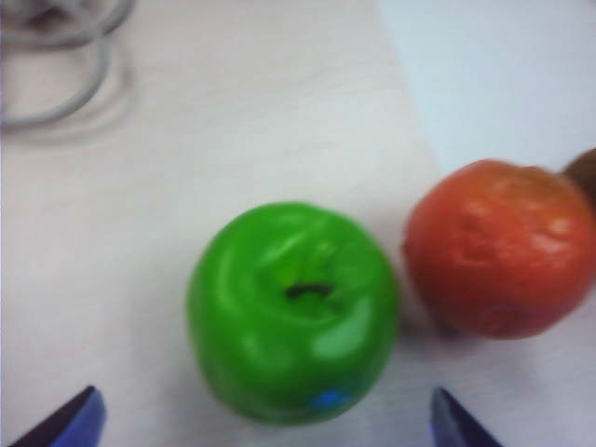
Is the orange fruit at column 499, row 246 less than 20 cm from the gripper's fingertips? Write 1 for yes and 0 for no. 1
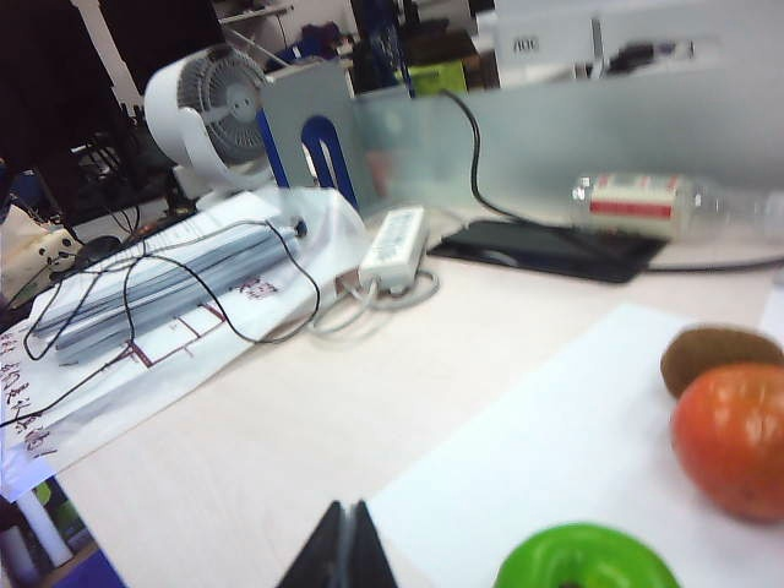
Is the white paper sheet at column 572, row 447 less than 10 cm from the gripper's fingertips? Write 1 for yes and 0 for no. 0
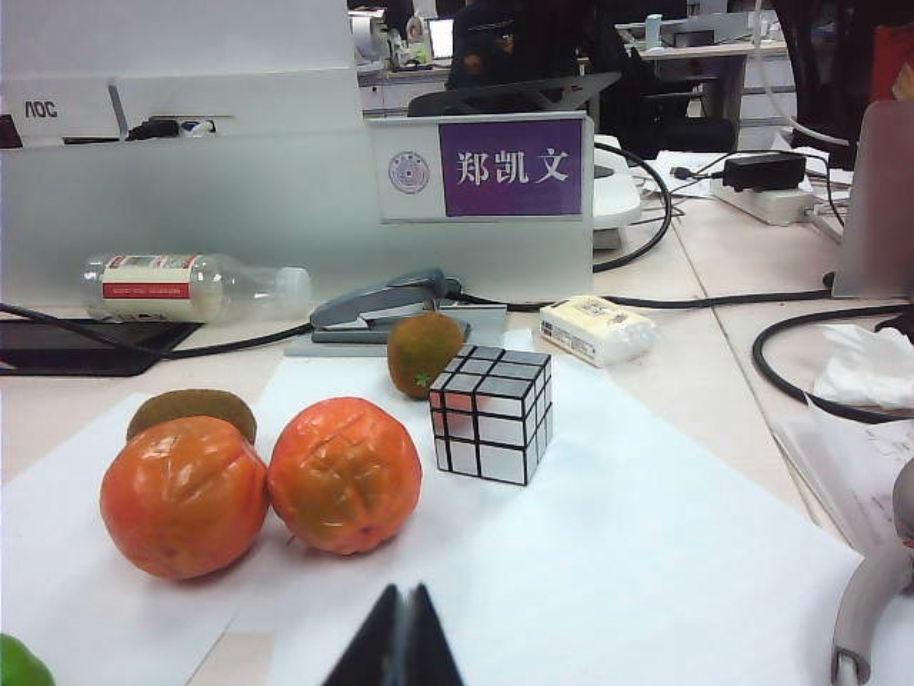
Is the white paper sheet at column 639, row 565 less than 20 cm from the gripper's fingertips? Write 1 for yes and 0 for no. 0
